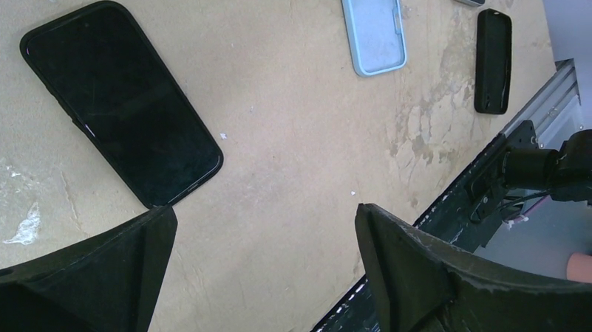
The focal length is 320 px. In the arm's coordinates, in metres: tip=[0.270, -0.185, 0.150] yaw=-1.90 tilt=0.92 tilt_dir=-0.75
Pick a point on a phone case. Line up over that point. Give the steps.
Phone case: pixel (103, 4)
Going straight down, the gripper lands at: (198, 185)
Gap right in the image ≈ -0.069 m
Gap up in the image ≈ 0.132 m
Image right, in the arm's axes = (cos(yaw), sin(yaw)) = (cos(-1.90), sin(-1.90)) = (-0.323, -0.946)
Image up, in the arm's axes = (-sin(yaw), cos(yaw)) = (0.946, -0.323)
Move = gap right × image right + gap up × image up = -0.069 × (-0.323, -0.946) + 0.132 × (0.946, -0.323) = (0.147, 0.023) m
New position = tip + move = (0.270, -0.185) + (0.147, 0.023) = (0.417, -0.162) m
Length of the move = √(0.147² + 0.023²) = 0.149 m
Lined up before the move (within 0.02 m)? 0.149 ≥ 0.02, so no
